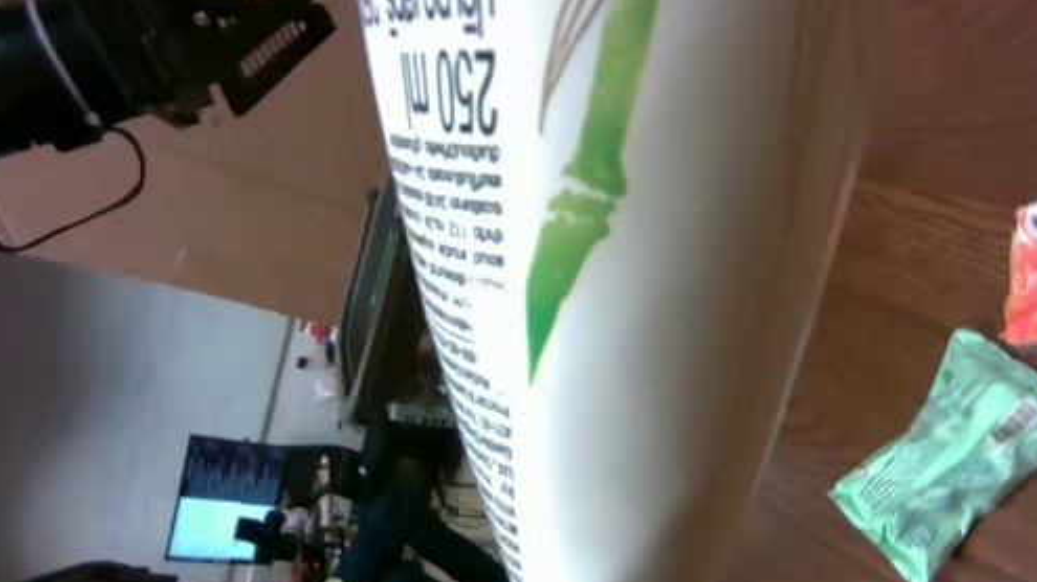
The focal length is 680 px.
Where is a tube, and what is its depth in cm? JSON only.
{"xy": [623, 128], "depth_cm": 5.3}
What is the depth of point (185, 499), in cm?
246.8
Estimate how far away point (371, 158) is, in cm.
79.0
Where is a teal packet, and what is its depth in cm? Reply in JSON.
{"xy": [991, 426], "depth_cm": 34.3}
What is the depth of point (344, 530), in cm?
237.2
